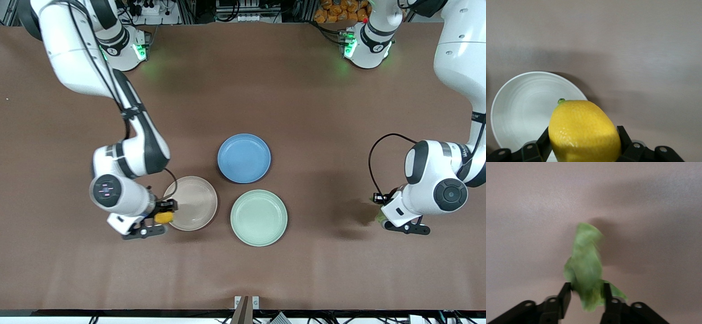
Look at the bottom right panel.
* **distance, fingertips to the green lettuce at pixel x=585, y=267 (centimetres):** 3.8
